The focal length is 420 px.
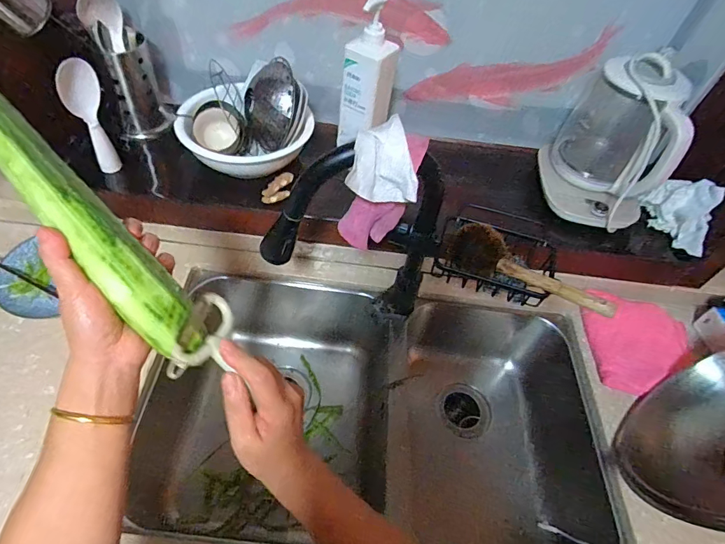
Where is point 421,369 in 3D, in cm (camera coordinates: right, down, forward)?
(12.7, 21.4, 93.2)

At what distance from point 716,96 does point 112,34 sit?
41.57 inches

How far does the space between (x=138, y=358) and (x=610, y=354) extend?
0.740m

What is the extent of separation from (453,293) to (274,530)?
20.42 inches

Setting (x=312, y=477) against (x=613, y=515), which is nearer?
(x=312, y=477)

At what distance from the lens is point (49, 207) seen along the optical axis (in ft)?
1.025

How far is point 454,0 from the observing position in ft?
2.332

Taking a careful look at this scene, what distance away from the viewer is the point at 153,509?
2.263ft

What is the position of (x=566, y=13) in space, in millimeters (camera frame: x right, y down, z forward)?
(340, -433, 724)

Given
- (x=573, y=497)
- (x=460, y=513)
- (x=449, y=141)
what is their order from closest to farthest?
(x=573, y=497), (x=460, y=513), (x=449, y=141)

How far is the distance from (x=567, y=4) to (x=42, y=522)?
37.16 inches

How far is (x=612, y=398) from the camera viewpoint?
70.5cm

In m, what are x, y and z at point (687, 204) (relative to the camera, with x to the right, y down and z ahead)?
(0.573, -0.120, 0.777)

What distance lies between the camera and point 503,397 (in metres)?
0.904

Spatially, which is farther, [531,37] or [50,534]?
[531,37]

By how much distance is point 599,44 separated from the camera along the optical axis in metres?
0.753

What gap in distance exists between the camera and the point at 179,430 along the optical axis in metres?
0.744

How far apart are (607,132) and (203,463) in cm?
93.8

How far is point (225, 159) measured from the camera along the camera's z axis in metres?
0.749

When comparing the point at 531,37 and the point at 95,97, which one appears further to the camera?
the point at 531,37

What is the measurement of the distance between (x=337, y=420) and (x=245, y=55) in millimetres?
731

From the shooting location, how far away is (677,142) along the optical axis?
2.206ft

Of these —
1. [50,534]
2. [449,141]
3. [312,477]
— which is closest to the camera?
[50,534]
